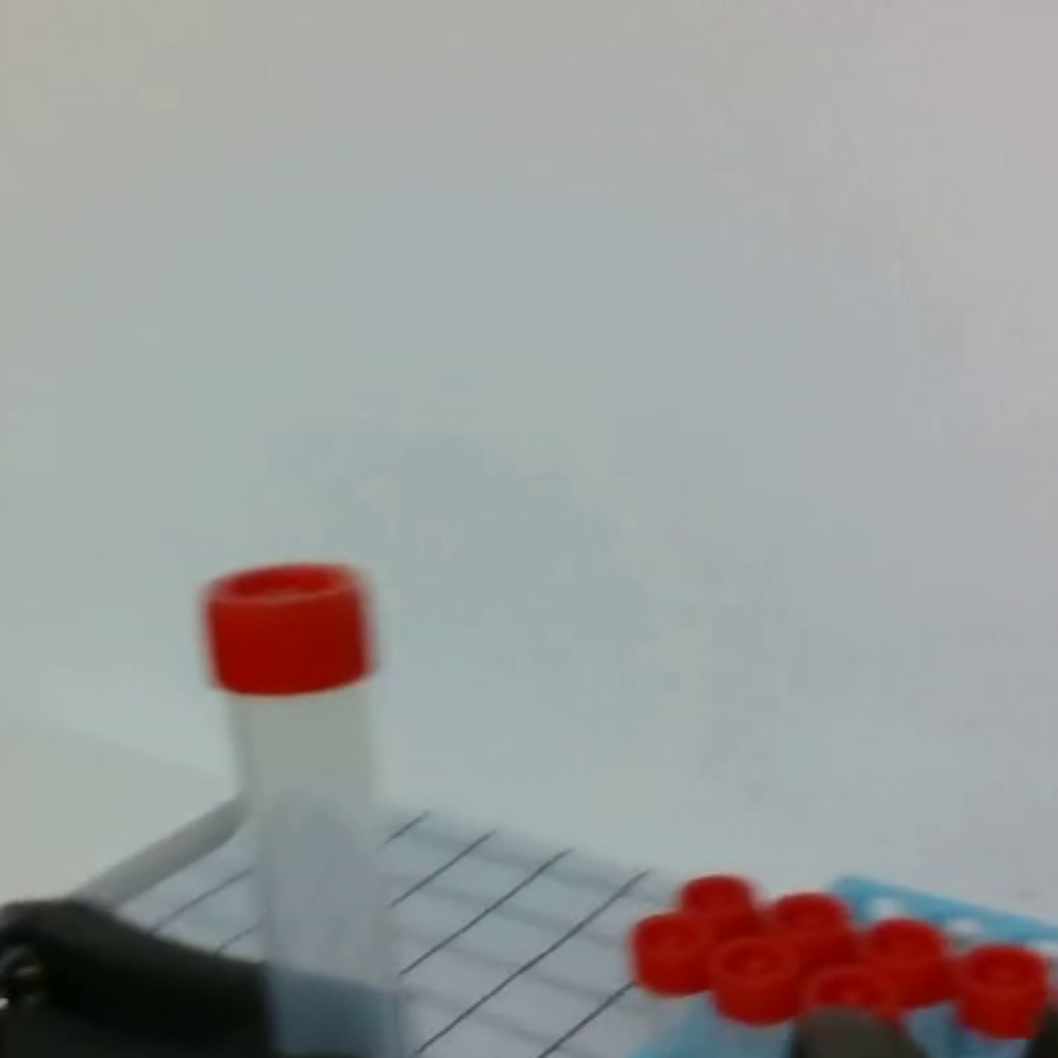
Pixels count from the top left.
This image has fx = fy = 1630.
Determine the physical width of the cap at [753, 972]. In centimeters, please. Just the number.
Answer:
2.6
